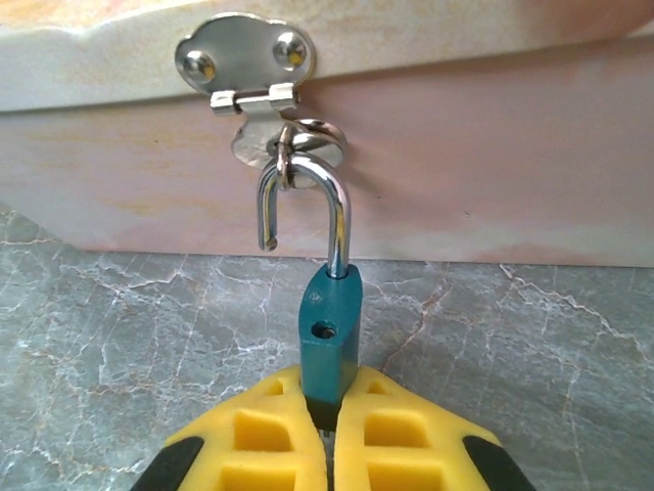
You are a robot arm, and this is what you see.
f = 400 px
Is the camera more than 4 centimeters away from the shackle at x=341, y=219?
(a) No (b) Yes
b

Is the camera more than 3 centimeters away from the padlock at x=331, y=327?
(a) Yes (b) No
a

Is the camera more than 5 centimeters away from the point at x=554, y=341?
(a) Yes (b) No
a

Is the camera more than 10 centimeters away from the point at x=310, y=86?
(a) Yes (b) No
b

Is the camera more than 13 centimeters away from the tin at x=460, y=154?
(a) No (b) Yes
a

